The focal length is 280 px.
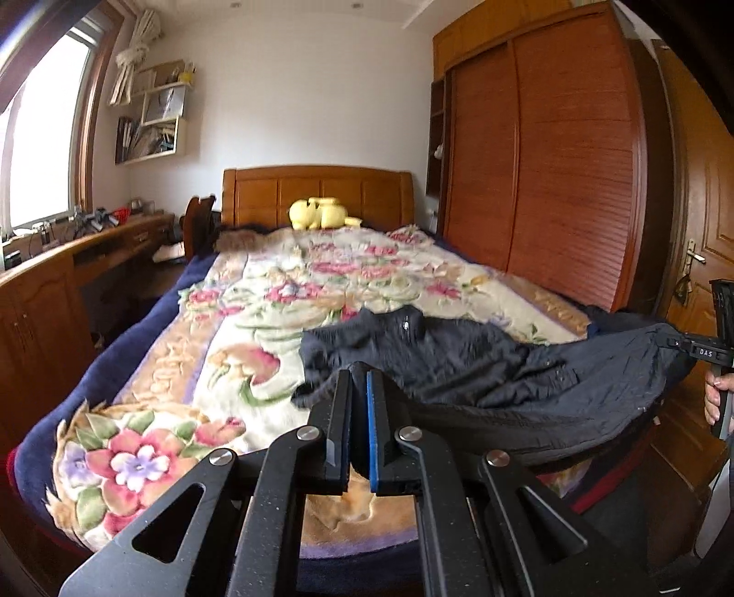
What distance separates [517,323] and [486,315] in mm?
101

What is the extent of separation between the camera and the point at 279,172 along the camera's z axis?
1.776 m

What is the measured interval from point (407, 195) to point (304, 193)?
77.4cm

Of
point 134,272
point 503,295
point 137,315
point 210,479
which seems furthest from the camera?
point 134,272

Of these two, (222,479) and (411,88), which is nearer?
(222,479)

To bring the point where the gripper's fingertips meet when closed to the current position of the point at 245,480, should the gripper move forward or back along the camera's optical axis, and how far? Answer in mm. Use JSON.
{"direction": "back", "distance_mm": 70}

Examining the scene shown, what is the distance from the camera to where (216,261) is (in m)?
1.165

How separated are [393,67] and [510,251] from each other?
1.749 meters

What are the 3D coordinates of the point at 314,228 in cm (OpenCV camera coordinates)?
(-28.4, -48.8, 168.7)

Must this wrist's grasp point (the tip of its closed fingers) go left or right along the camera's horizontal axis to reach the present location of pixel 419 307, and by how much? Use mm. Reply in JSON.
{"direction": "right", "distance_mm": 177}

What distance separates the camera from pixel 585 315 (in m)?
0.718

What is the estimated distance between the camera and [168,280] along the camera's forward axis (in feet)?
3.807

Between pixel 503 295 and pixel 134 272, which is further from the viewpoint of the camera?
pixel 134 272

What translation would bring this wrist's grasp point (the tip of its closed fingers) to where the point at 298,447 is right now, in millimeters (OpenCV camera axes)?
(-17, 4, -60)

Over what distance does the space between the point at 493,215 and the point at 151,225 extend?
2038 mm

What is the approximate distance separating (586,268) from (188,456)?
48.62 inches

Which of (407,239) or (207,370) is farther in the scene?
(407,239)

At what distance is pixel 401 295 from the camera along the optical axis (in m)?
0.905

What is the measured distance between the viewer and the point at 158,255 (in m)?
1.358

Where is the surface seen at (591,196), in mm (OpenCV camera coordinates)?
(846, -408, 714)

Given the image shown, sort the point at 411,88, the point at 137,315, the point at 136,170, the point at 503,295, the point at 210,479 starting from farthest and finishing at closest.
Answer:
1. the point at 411,88
2. the point at 136,170
3. the point at 137,315
4. the point at 503,295
5. the point at 210,479

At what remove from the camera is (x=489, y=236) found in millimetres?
1386

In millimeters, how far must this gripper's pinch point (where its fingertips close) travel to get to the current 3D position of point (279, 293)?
804

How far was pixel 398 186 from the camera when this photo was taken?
78.71 inches

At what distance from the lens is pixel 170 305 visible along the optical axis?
75.3 cm

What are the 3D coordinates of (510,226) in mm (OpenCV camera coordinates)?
(738, -399, 1208)
